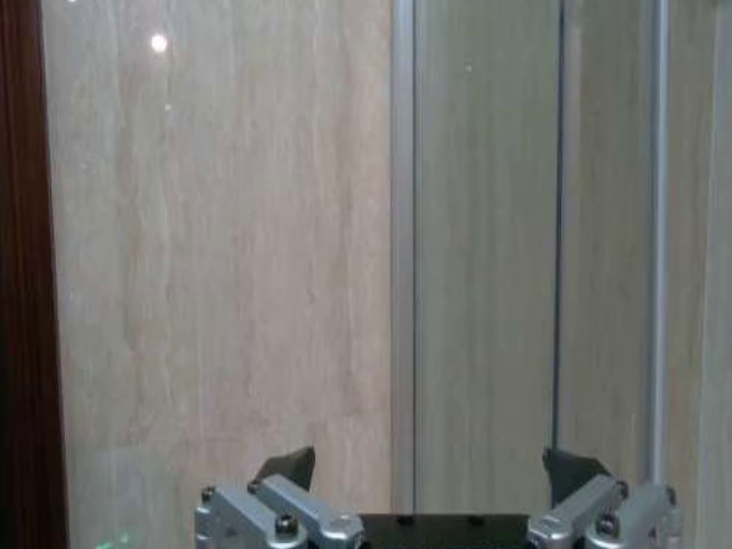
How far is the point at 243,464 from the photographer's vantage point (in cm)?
81.0

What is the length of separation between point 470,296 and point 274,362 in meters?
0.347

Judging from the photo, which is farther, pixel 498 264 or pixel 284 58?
pixel 284 58

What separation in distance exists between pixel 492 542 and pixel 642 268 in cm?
39.2

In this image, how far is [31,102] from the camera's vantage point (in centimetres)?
68.7

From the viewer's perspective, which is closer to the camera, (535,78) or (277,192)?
(535,78)

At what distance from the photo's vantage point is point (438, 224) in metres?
0.777

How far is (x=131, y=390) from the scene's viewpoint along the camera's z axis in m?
0.758

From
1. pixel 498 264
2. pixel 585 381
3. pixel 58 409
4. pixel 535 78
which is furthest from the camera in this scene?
pixel 58 409

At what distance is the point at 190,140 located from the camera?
76.7cm

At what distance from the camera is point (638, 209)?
1.460 feet

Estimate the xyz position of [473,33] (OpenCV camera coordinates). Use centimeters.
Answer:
(15.6, -26.0, 68.3)

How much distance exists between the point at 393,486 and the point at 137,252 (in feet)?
1.708

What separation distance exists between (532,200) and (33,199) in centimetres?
66.4

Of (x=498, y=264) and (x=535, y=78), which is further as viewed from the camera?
(x=498, y=264)

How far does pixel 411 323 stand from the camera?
84.3 cm

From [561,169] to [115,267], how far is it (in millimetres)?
637

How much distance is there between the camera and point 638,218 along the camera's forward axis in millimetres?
445

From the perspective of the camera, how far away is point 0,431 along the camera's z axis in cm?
78.7

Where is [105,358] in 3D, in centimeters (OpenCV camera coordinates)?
(-39.0, 9.6, 74.6)

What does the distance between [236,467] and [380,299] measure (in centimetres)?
32.7

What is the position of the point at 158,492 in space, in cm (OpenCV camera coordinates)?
(-33.0, 26.2, 77.7)

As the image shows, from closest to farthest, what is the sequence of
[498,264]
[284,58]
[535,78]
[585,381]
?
[585,381], [535,78], [498,264], [284,58]
